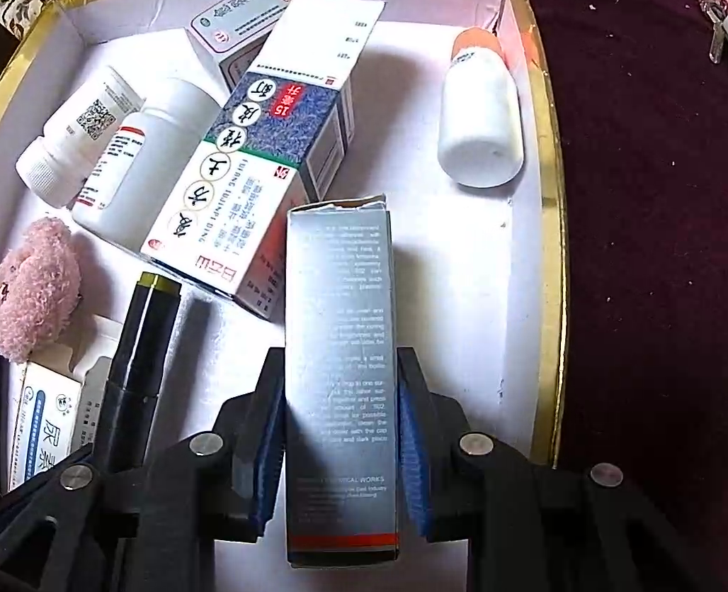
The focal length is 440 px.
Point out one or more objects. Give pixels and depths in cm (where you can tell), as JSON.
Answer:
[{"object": "maroon-covered desk", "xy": [714, 284]}, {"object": "small white bottle", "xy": [481, 114], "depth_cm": 12.0}]

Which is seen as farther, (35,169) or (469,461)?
(35,169)

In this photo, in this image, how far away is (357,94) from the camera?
0.16m

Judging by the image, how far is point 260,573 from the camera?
0.389 feet

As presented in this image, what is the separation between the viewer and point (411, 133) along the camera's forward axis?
15.1 centimetres

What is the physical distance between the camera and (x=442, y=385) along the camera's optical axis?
0.13 m

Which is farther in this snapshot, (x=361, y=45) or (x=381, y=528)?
(x=361, y=45)

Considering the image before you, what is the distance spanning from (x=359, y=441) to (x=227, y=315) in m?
0.07

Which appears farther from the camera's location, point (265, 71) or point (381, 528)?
point (265, 71)

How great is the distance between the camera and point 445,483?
7.6 cm

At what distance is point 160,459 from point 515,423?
0.291 feet

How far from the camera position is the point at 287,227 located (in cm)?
11.1

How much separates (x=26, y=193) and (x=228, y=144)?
0.438 ft

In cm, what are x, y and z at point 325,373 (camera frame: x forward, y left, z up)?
(10.3, 0.9, -1.9)

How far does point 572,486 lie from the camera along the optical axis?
75mm

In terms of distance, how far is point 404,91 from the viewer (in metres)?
0.16

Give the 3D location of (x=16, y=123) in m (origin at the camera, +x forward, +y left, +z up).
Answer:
(0.150, 0.169, 0.080)

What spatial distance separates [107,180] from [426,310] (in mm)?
109
